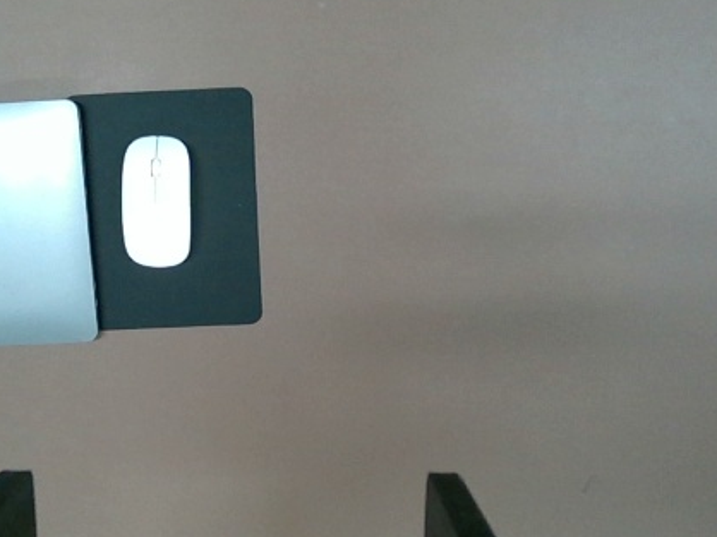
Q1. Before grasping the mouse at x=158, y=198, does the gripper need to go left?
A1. Yes

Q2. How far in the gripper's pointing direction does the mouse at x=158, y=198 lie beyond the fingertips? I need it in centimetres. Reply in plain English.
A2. Depth-wise, along the approach, the mouse at x=158, y=198 lies in front of the fingers by 41 cm.

